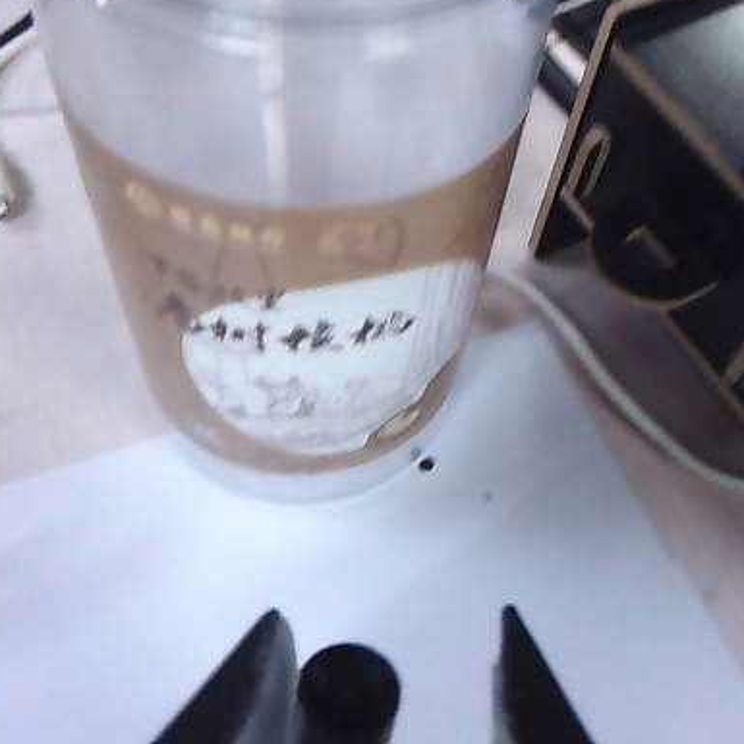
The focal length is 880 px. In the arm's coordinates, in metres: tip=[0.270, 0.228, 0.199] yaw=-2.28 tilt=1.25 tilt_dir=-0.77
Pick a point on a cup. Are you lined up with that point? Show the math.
Cup: pixel (292, 10)
Where the gripper would land if it went straight down: (373, 701)
Offset right in the picture ~ -0.025 m
Offset up in the picture ~ 0.078 m
Picture right, in the arm's axes = (cos(yaw), sin(yaw)) = (cos(-2.28), sin(-2.28)) = (-0.651, -0.759)
Picture up, in the arm's axes = (-sin(yaw), cos(yaw)) = (0.759, -0.651)
Move = offset right * picture right + offset up * picture up = -0.025 * (-0.651, -0.759) + 0.078 * (0.759, -0.651) = (0.075, -0.032) m
Goal = tip + move = (0.270, 0.228) + (0.075, -0.032) = (0.345, 0.196) m
Length of the move = sqrt(0.075**2 + (-0.032)**2) = 0.082 m
Lined up (within 0.02 m)? 0.082 >= 0.02, so no
